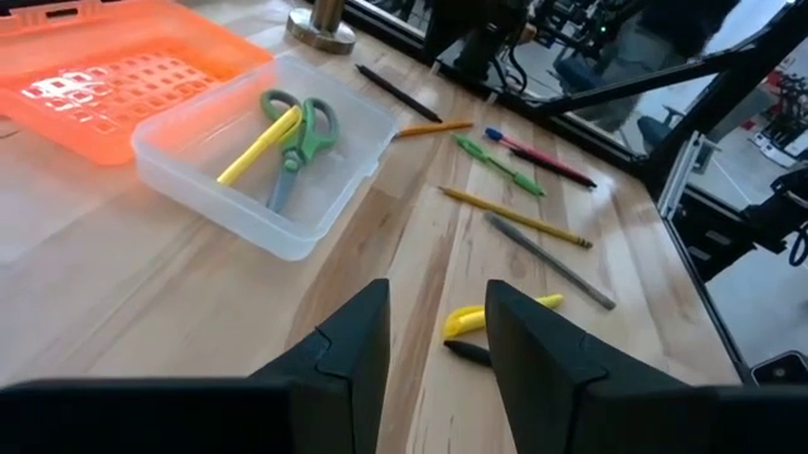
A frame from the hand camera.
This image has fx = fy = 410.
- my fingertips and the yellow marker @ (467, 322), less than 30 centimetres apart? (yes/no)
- Yes.
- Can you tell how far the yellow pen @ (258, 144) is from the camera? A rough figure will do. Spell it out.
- Thirty-two centimetres.
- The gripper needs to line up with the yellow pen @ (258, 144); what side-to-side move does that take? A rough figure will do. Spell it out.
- Thirteen centimetres left.
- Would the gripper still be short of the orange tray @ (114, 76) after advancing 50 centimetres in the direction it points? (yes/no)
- No.
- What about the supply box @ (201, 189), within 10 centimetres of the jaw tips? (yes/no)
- No.
